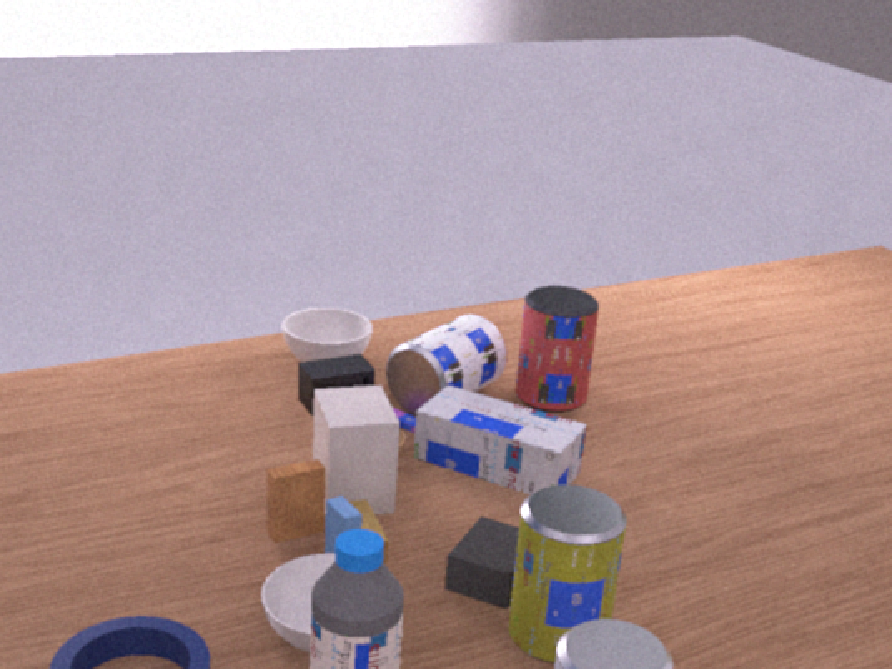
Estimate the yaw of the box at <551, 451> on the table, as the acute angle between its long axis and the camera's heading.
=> 65°
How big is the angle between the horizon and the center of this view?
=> 24°
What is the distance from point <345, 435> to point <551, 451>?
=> 18.3 cm
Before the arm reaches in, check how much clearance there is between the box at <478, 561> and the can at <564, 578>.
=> 0.9 cm
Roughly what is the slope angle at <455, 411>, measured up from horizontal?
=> 1°
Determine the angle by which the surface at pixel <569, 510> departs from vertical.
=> 90°
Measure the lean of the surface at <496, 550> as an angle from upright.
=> 90°
